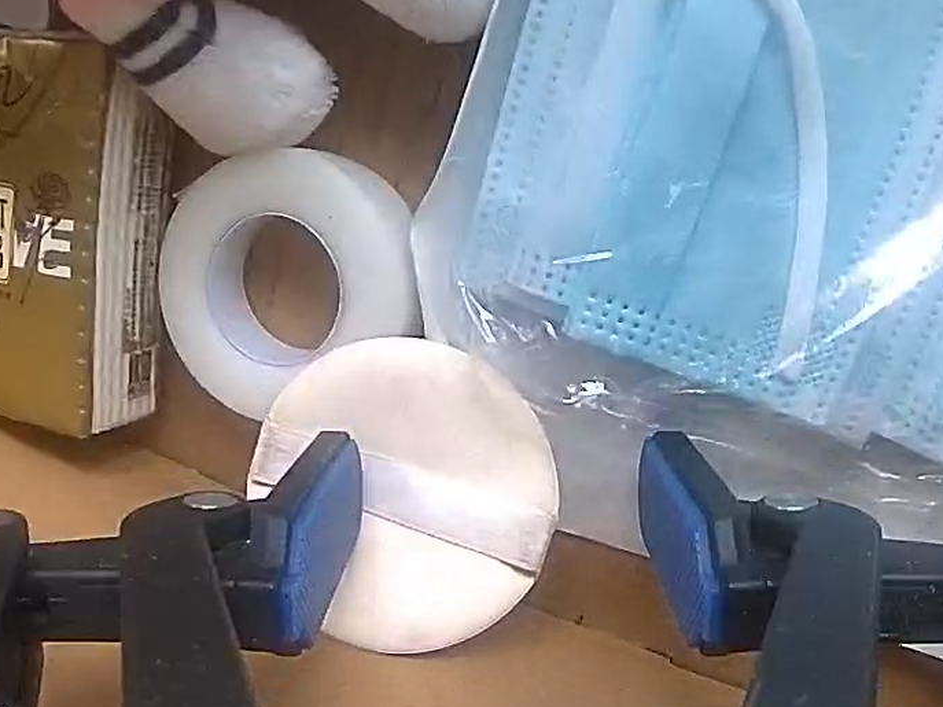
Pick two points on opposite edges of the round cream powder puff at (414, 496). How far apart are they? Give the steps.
Actual span ≈ 5.3 cm
Edges: (336, 349), (485, 629)
Span in pixels = √((485 − 336)² + (629 − 349)²) = 317 px
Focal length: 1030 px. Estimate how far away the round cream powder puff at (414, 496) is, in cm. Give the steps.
Depth = focal length × actual span / span in pixels = 1030 × 5.3 / 317 = 17.2 cm
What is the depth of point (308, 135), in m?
0.176
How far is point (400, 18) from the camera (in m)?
0.163
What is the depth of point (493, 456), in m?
0.167
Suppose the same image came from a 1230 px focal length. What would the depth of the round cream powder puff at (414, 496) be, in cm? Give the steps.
Depth = focal length × actual span / span in pixels = 1230 × 5.3 / 317 = 20.6 cm
